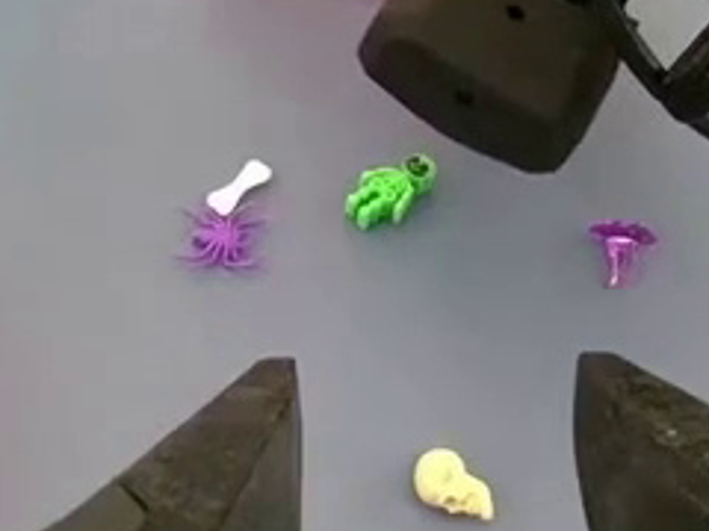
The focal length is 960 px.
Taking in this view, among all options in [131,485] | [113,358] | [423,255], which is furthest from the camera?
[423,255]

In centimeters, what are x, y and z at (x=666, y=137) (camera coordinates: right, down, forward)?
(12.0, -5.0, 37.4)

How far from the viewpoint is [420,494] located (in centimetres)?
27.9

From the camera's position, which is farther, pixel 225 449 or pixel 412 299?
pixel 412 299

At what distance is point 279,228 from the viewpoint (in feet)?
1.086

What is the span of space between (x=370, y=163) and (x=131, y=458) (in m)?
0.136

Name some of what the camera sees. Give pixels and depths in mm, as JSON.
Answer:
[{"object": "white bone", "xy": [246, 178], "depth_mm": 335}, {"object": "cream skull", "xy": [453, 488], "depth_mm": 276}, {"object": "purple spider", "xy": [228, 237], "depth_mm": 323}]

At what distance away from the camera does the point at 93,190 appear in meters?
0.332

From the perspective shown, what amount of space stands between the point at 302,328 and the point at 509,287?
72 mm

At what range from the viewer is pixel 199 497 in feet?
0.237

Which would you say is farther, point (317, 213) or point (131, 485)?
point (317, 213)

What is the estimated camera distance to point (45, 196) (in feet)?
1.078

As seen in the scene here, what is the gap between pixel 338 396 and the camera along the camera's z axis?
0.300m

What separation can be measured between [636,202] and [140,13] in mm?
204

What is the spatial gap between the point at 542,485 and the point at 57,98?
216 millimetres

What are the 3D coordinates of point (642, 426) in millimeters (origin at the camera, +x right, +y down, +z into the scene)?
(26, 14, 87)

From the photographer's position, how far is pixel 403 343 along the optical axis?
0.312 metres

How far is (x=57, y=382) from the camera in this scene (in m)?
0.292
